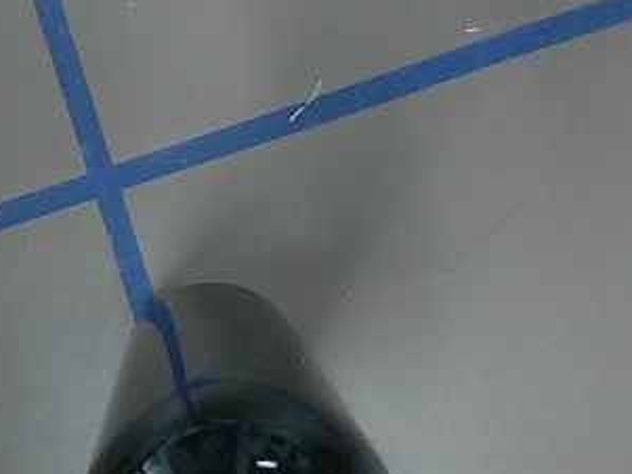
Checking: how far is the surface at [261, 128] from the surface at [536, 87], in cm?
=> 10.0 cm
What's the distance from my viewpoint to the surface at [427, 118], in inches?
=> 14.4 in
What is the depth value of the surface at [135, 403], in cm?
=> 22.0 cm
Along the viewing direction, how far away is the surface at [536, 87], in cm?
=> 36.8 cm
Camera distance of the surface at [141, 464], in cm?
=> 19.4 cm
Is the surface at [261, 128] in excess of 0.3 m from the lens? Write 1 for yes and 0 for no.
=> 1
